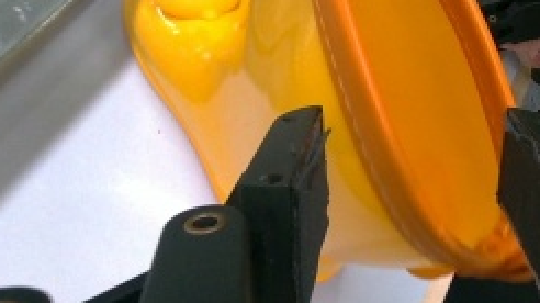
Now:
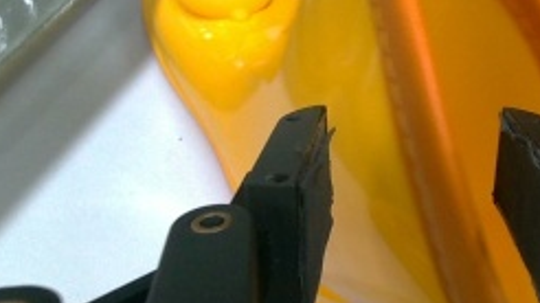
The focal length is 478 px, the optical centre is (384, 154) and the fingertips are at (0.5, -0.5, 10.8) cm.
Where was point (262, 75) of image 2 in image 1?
[228, 67]
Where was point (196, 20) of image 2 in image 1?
[170, 20]
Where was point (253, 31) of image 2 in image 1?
[222, 28]
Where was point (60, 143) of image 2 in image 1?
[48, 135]
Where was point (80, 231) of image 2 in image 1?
[67, 215]
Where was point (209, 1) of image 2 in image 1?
[182, 3]
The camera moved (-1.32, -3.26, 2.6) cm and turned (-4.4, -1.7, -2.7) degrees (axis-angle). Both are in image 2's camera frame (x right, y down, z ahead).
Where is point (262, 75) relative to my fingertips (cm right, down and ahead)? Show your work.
In image 1: (228, 67)
Lens distortion: small
With the camera's turn undone = (228, 67) rotated by (4.4, 1.7, 2.7) degrees = (246, 22)
Disparity in y = 22 - 75 = -53 px
Pixels from centre = 22 - 154 = -132 px
Depth = (focal length × move down - pixels from centre × move ahead) / disparity = (478 × (-3.26) - (-132) × 2.6) / (-53) = (-1558.28 - (-343.2)) / (-53) = -1215.08 / (-53) = 22.9 cm
Right of the camera = (x - centre x) × depth / focal length = (262 - 384) × 22.9 / 478 = -5.8 cm
Down from the camera = (y - centre y) × depth / focal length = (75 - 154) × 22.9 / 478 = -3.8 cm
From the fingertips = (right, down, depth) - fingertips = (-5.8, -3.8, 22.9) - (0.5, -0.5, 10.8) = (-6.3, -3.3, 12.1) cm
If I closed now, would that point be between the fingertips? no
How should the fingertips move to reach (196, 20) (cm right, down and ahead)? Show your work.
In image 1: (170, 20)
Lens distortion: small
With the camera's turn undone = (170, 20) rotated by (4.4, 1.7, 2.7) degrees = (189, -28)
Disparity in y = -28 - 20 = -48 px
Pixels from centre = -28 - 154 = -182 px
Depth = (focal length × move down - pixels from centre × move ahead) / disparity = (478 × (-3.26) - (-182) × 2.6) / (-48) = (-1558.28 - (-473.2)) / (-48) = -1085.08 / (-48) = 22.6 cm
Right of the camera = (x - centre x) × depth / focal length = (196 - 384) × 22.6 / 478 = -8.9 cm
Down from the camera = (y - centre y) × depth / focal length = (20 - 154) × 22.6 / 478 = -6.3 cm
From the fingertips = (right, down, depth) - fingertips = (-8.9, -6.3, 22.6) - (0.5, -0.5, 10.8) = (-9.4, -5.8, 11.8) cm
If I closed now, would that point be between the fingertips? no
